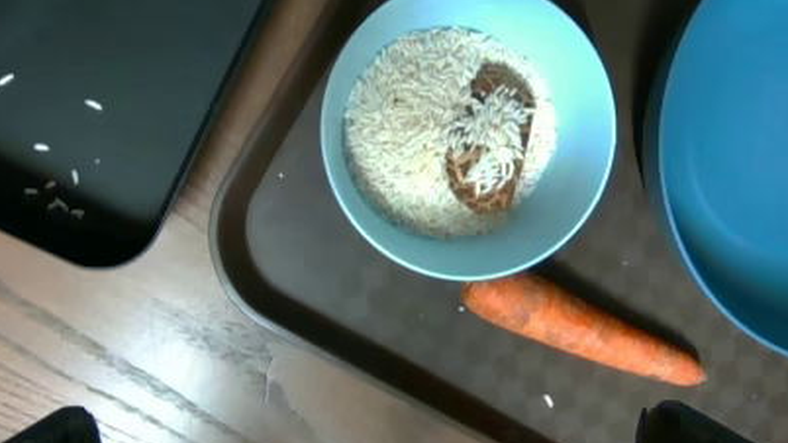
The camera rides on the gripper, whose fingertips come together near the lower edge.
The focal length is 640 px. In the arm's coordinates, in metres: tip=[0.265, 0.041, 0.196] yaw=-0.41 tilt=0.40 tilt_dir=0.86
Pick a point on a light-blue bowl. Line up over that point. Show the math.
Light-blue bowl: at (487, 4)
Going straight down, the gripper lands at: (314, 252)
Gap right in the image ≈ 0.071 m
Gap up in the image ≈ 0.108 m
Image right, in the arm's axes = (cos(yaw), sin(yaw)) = (cos(-0.41), sin(-0.41)) = (0.917, -0.399)
Image up, in the arm's axes = (-sin(yaw), cos(yaw)) = (0.399, 0.917)
Move = gap right * image right + gap up * image up = 0.071 * (0.917, -0.399) + 0.108 * (0.399, 0.917) = (0.108, 0.071) m
Goal = tip + move = (0.265, 0.041) + (0.108, 0.071) = (0.373, 0.112) m
Distance to move = sqrt(0.108^2 + 0.071^2) = 0.129 m
Already lined up (within 0.02 m)? 0.129 >= 0.02, so no
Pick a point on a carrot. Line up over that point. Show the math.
Carrot: at (520, 300)
Going straight down, the gripper lands at: (314, 252)
Gap right in the image ≈ 0.089 m
Gap up in the image ≈ -0.018 m
Image right, in the arm's axes = (cos(yaw), sin(yaw)) = (cos(-0.41), sin(-0.41)) = (0.917, -0.399)
Image up, in the arm's axes = (-sin(yaw), cos(yaw)) = (0.399, 0.917)
Move = gap right * image right + gap up * image up = 0.089 * (0.917, -0.399) + (-0.018) * (0.399, 0.917) = (0.074, -0.052) m
Goal = tip + move = (0.265, 0.041) + (0.074, -0.052) = (0.339, -0.011) m
Distance to move = sqrt(0.074^2 + (-0.052)^2) = 0.090 m
Already lined up (within 0.02 m)? 0.090 >= 0.02, so no
